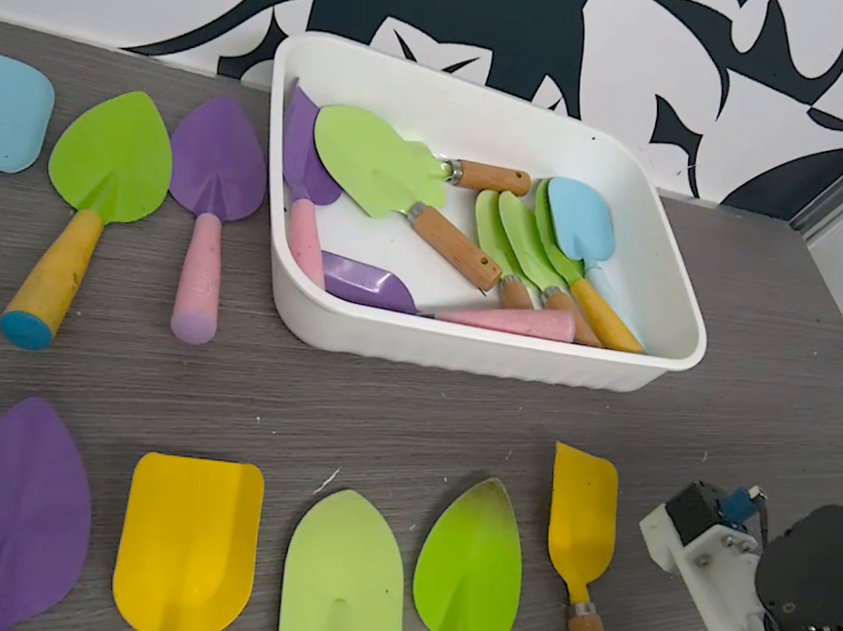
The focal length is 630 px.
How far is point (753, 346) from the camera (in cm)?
67.0
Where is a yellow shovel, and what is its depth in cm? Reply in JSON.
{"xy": [194, 500], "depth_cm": 33.6}
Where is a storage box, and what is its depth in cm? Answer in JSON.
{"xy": [465, 119], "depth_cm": 55.9}
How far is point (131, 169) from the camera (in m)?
0.436
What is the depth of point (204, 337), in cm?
37.8
